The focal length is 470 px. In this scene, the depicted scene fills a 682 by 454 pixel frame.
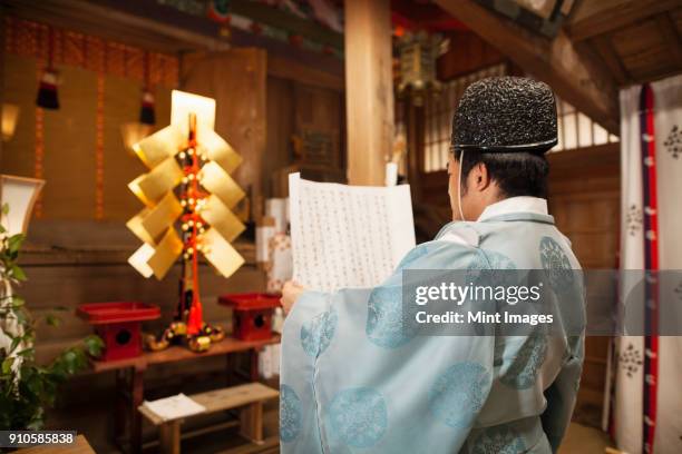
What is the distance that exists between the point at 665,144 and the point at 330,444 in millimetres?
3397

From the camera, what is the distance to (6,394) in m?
2.10

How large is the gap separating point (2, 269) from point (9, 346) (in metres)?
0.37

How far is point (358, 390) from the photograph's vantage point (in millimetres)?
1170

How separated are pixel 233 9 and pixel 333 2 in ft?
4.77

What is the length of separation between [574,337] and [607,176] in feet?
13.9

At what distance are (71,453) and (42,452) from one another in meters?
0.13

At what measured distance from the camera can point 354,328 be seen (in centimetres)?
122

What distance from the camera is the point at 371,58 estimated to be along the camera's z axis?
2.93m

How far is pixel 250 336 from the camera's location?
11.9ft

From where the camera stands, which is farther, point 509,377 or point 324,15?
point 324,15

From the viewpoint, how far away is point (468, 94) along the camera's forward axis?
1336 mm

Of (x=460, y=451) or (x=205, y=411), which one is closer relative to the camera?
(x=460, y=451)

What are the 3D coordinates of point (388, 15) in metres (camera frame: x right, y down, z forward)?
(0.31, -1.39, 3.05)

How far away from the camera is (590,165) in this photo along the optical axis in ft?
16.5

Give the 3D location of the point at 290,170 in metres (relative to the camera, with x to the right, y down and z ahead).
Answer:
(-0.66, -0.73, 6.06)

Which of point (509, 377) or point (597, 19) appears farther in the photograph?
point (597, 19)

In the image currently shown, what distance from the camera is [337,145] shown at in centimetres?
717

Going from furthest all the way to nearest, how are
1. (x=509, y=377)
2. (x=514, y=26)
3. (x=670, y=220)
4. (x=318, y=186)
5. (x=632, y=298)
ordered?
(x=670, y=220) → (x=514, y=26) → (x=632, y=298) → (x=318, y=186) → (x=509, y=377)

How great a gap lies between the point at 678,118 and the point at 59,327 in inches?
193

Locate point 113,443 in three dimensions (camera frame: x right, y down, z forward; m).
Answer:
(-1.63, 1.55, 3.33)

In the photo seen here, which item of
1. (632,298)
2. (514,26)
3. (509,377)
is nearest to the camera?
(509,377)

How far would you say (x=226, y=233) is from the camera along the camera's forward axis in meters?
3.46
